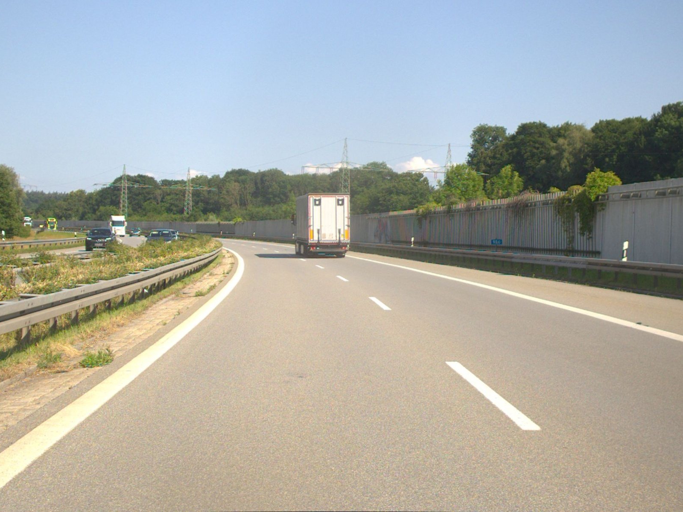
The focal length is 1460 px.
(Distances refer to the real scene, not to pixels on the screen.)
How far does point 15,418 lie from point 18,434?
1.12 meters

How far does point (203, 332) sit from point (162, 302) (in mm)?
8275

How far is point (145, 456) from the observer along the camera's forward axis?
32.9 feet

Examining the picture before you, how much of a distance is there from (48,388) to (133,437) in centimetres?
405

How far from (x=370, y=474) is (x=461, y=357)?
346 inches

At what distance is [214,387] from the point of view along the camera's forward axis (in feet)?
47.3

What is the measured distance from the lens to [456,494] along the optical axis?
28.1 ft

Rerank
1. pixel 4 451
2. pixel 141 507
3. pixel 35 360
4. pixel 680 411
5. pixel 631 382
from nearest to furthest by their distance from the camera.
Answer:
pixel 141 507
pixel 4 451
pixel 680 411
pixel 631 382
pixel 35 360

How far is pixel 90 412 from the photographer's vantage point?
12332 mm

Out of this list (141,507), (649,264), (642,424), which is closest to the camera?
(141,507)

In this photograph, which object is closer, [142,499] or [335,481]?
[142,499]

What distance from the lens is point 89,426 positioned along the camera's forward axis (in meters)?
11.5

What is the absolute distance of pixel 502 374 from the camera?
51.1 feet

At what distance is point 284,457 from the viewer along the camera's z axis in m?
9.96

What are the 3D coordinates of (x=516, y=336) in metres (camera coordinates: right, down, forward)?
(2.55, 1.17, 21.37)

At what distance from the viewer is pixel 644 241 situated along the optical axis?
154 feet

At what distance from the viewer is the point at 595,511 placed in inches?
315

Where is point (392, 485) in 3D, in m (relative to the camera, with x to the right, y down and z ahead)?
(0.31, 1.36, 8.72)

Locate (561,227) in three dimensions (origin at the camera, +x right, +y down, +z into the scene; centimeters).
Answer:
(886, -114, 5902)

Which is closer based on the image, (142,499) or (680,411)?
(142,499)

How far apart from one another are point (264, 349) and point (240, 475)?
32.1 ft

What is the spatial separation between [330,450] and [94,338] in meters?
10.7

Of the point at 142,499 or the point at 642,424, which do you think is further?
the point at 642,424
